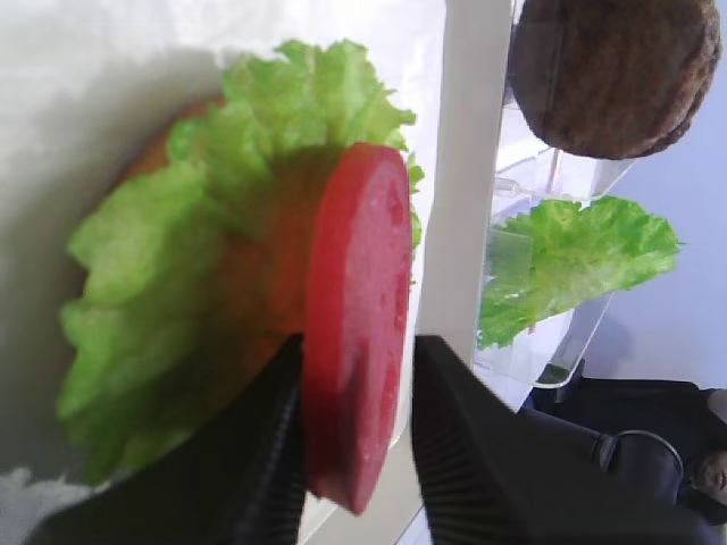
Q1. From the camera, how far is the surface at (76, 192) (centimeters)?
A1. 10.3 cm

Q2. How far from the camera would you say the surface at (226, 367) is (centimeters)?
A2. 12.1 cm

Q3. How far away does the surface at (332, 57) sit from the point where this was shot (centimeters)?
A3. 12.1 cm

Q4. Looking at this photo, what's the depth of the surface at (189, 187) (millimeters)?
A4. 99 mm

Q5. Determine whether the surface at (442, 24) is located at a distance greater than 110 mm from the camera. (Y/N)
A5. Y

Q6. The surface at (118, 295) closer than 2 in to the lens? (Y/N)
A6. N

